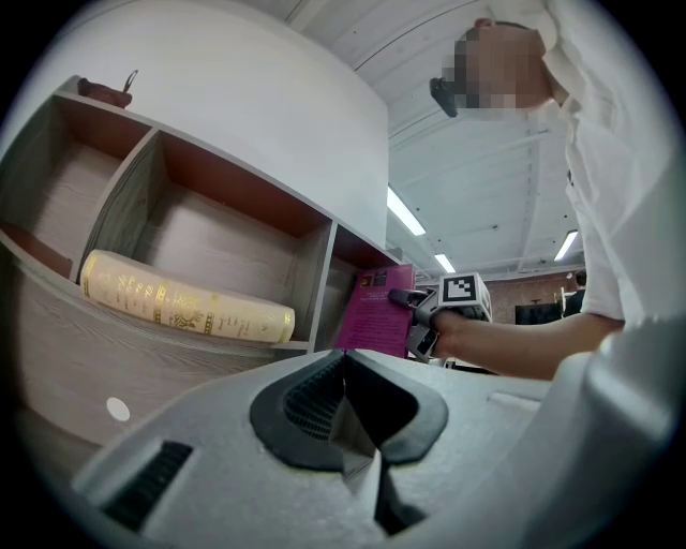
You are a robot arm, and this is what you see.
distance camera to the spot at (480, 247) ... 301.6 cm
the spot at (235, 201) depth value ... 24.9 cm
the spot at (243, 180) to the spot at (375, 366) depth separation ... 11.6 cm
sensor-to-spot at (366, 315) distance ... 37.6 cm
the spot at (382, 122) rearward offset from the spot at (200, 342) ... 64.9 cm
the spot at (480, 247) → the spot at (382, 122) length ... 361.7 cm
